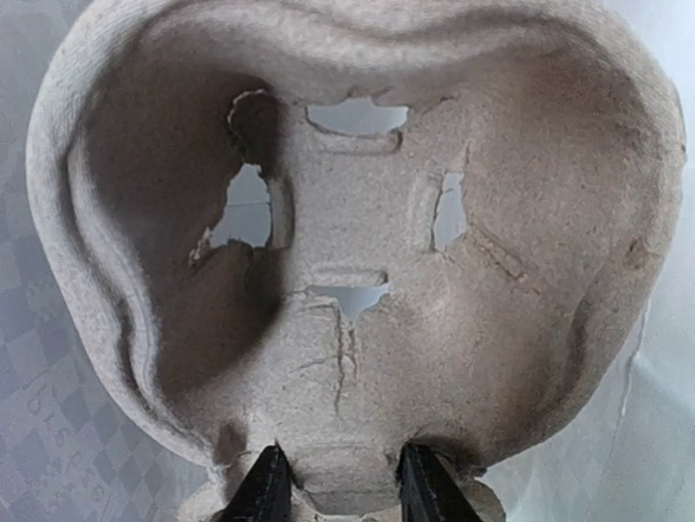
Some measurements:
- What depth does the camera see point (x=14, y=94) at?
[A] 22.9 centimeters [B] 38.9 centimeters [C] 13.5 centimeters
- [A]
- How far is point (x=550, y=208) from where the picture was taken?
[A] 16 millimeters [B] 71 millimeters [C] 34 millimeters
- [B]
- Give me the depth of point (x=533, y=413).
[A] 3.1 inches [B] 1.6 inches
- [A]
